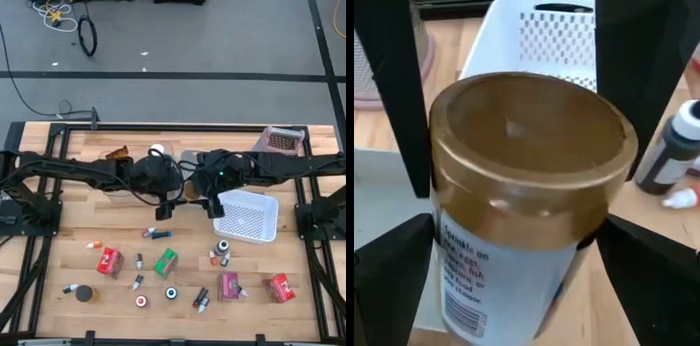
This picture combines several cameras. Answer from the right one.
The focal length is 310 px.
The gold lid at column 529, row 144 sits 3 centimetres from the gripper's fingertips.
